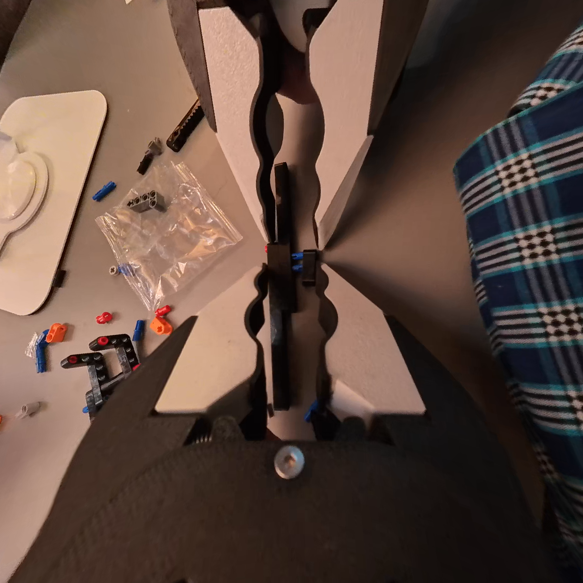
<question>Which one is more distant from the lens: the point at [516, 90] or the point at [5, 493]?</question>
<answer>It would be the point at [5, 493].</answer>
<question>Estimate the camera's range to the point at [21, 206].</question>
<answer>It's 233 mm away.</answer>
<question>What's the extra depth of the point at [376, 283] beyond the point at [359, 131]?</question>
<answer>It's 42 mm farther away.</answer>
